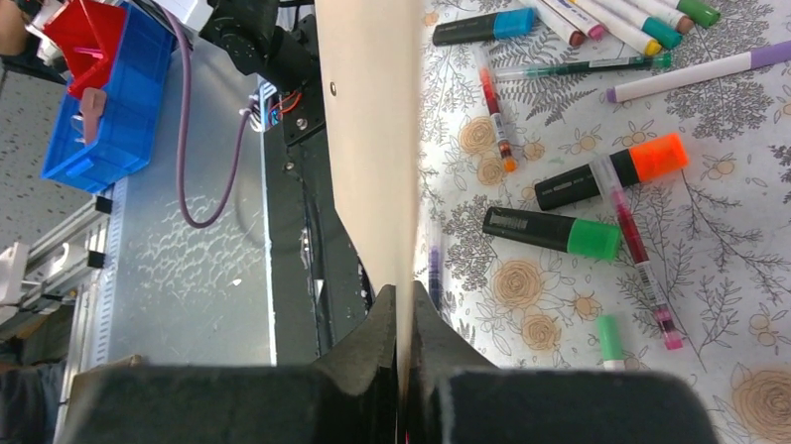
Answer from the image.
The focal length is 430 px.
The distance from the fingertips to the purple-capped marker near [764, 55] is 12.6 inches.
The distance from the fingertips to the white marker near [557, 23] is 13.6 inches.
